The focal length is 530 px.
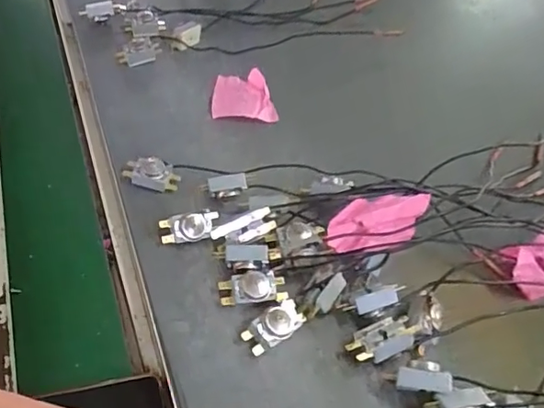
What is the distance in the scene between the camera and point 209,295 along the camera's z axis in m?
0.471

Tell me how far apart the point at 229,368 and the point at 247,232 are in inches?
5.21

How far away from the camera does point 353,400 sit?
0.432 meters

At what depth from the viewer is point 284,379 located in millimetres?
430

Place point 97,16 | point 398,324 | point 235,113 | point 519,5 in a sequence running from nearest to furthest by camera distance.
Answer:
1. point 398,324
2. point 235,113
3. point 97,16
4. point 519,5

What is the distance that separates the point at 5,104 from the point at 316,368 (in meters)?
0.538

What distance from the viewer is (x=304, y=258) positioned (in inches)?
19.03

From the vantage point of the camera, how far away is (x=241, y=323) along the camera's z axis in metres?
0.456

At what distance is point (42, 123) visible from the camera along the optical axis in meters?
0.651

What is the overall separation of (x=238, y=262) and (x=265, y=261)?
2.4 centimetres

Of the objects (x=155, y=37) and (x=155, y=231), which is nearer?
(x=155, y=231)

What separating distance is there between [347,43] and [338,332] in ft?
1.335

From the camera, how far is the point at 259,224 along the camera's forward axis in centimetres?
51.1

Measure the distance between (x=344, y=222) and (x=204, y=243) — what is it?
132 mm

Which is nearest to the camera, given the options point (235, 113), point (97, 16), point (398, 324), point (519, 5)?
point (398, 324)

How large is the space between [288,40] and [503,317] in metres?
0.443

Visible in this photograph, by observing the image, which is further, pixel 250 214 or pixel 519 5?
pixel 519 5

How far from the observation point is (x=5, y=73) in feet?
2.289

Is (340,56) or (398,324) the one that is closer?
(398,324)

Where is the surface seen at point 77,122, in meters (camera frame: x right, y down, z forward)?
(-0.248, -0.105, 0.640)

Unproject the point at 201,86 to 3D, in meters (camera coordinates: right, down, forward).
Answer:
(-0.093, -0.152, 0.680)

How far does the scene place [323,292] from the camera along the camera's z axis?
0.467 m

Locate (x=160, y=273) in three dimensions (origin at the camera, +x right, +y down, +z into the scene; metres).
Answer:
(-0.105, 0.065, 0.479)
